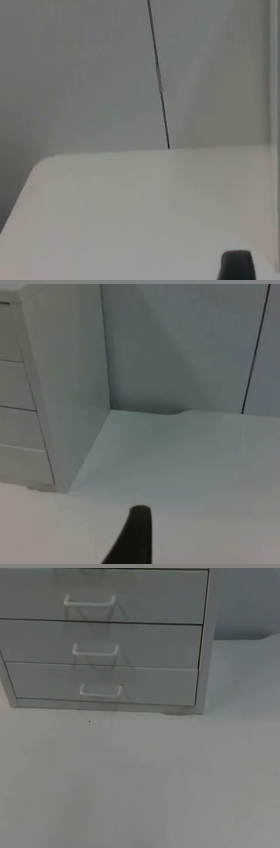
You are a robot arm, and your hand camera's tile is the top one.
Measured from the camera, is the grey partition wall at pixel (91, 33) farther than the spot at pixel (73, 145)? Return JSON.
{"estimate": false}
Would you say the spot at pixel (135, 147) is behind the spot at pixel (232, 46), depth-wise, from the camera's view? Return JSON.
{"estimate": true}
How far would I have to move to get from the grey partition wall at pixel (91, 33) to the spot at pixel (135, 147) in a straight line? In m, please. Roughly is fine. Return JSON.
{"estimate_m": 0.20}
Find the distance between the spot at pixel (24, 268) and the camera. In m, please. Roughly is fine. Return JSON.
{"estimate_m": 0.69}
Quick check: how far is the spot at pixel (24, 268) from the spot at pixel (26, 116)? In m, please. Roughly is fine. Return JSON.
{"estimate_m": 0.27}
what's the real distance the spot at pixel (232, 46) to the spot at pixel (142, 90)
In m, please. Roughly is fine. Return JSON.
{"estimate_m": 0.15}
